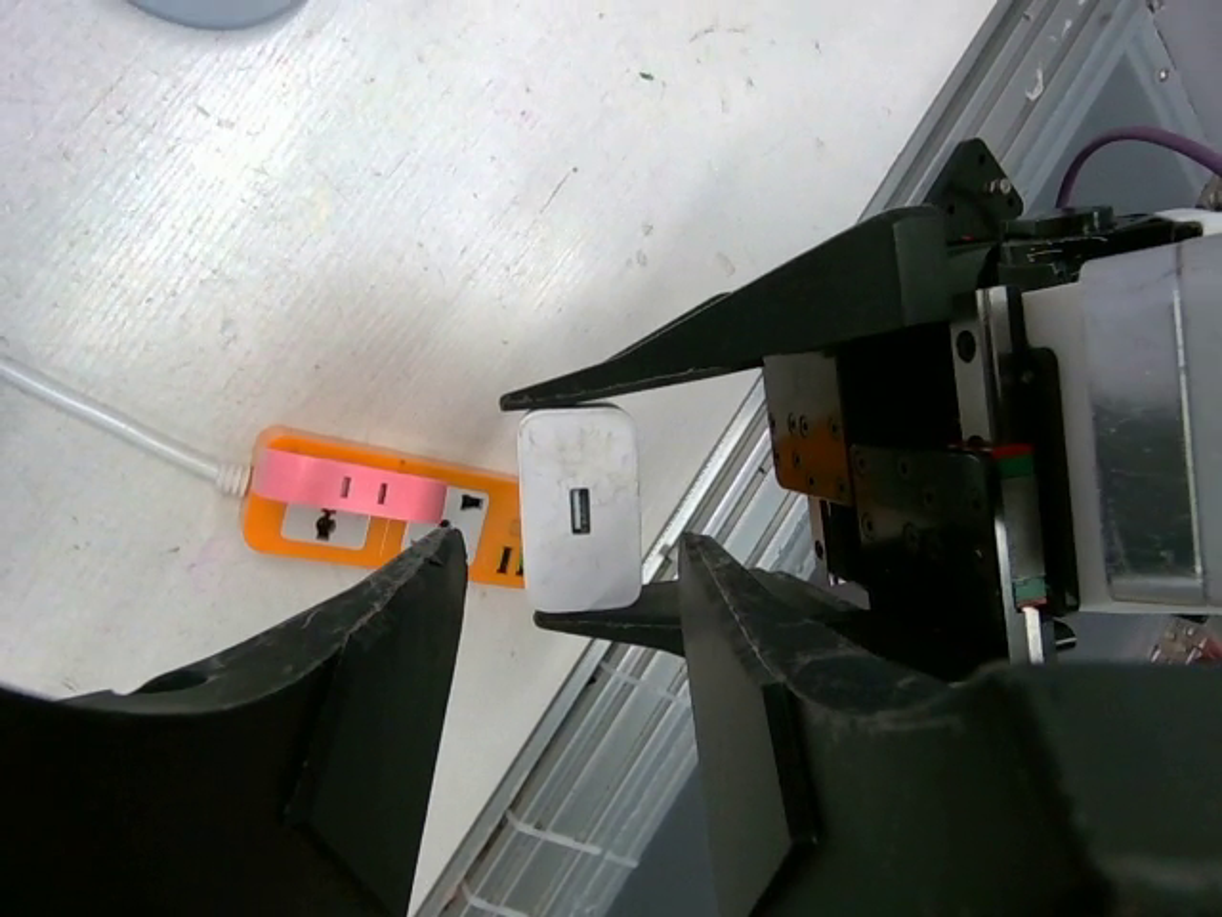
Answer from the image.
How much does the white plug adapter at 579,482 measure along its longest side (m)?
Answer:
I make the white plug adapter at 579,482 about 0.055 m.
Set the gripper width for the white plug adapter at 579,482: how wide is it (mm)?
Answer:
The white plug adapter at 579,482: about 31 mm.
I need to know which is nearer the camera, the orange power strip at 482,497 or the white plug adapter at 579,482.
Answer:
Looks like the white plug adapter.
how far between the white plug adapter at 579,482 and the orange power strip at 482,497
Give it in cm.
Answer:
Best guess: 14.9 cm.
